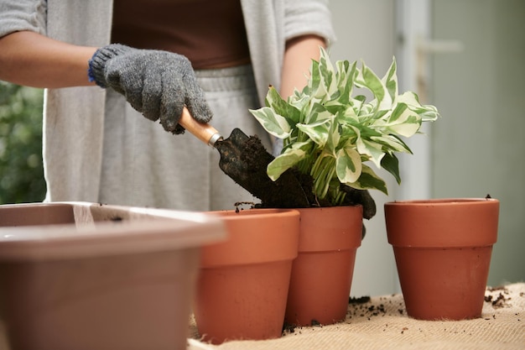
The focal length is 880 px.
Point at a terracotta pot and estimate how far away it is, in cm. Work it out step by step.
Pixel: (247, 276)
Edge pixels: (217, 343), (274, 209)
Size in pixels = √((274 − 217)² + (343 − 209)²) = 146 px
Actual size ≈ 15.9 cm
Distance = focal length × actual size / size in pixels = 880 × 15.9 / 146 = 95.8 cm
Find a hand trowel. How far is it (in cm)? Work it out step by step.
Pixel: (249, 164)
Edge pixels: (182, 112), (306, 206)
Size in pixels = √((306 − 182)² + (206 − 112)²) = 156 px
Actual size ≈ 18.7 cm
Distance = focal length × actual size / size in pixels = 880 × 18.7 / 156 = 105.5 cm
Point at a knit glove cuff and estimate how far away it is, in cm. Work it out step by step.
Pixel: (101, 61)
Edge pixels: (89, 80), (119, 44)
Size in pixels = √((119 − 89)² + (80 − 44)²) = 47 px
Actual size ≈ 6.4 cm
Distance = focal length × actual size / size in pixels = 880 × 6.4 / 47 = 119.8 cm
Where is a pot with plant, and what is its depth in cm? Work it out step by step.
Pixel: (337, 171)
Edge pixels: (312, 322), (355, 63)
Size in pixels = √((355 − 312)² + (322 − 63)²) = 263 px
Actual size ≈ 31.0 cm
Distance = focal length × actual size / size in pixels = 880 × 31.0 / 263 = 103.7 cm
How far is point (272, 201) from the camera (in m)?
1.054
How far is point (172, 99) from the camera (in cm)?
112.4
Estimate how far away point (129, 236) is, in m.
0.700
